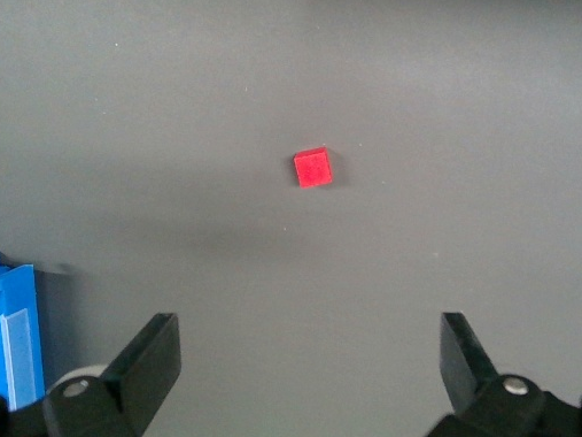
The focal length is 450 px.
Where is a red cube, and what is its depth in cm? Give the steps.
Pixel: (312, 163)
Opposite edges: (309, 149), (316, 185)
Span in pixels = sqrt((316 - 309)^2 + (185 - 149)^2) = 37 px
True span: about 4.3 cm
Depth = focal length * true span / span in pixels = 450 * 4.3 / 37 = 52.3 cm
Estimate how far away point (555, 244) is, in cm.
54.9
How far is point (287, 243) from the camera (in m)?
0.56
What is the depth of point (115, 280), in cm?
56.8
